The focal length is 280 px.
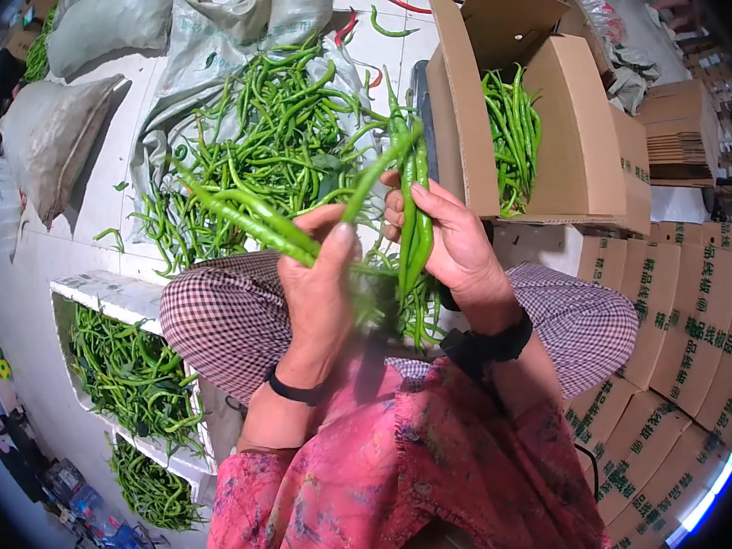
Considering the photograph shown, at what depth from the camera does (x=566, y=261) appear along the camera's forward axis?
2.294 feet

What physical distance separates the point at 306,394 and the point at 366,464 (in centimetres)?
10.5

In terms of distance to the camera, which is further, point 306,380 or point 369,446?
point 306,380

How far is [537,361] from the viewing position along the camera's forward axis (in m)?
0.26

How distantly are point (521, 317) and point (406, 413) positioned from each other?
0.16 metres

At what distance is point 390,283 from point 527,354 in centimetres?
44.8

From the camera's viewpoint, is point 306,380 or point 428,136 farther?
point 428,136

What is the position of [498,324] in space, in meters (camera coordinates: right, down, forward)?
(0.140, 0.054, 0.273)

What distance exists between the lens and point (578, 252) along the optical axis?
69.8 centimetres

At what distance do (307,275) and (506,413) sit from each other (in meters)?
0.32

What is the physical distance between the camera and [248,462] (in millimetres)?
249

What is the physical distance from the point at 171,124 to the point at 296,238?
0.69 meters

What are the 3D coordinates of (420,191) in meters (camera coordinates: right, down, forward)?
(0.050, -0.075, 0.246)

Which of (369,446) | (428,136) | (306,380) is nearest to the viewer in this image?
(369,446)

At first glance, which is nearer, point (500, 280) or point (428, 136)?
point (500, 280)

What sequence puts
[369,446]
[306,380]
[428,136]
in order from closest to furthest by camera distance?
[369,446], [306,380], [428,136]

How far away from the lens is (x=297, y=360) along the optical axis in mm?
265

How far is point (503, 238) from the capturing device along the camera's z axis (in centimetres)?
68.1

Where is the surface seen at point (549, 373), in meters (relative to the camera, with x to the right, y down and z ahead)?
(0.218, 0.120, 0.266)

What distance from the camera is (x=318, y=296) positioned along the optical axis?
237mm

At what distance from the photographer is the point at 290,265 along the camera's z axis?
0.25 meters

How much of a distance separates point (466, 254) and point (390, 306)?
1.528 feet

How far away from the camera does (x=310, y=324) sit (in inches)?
9.62
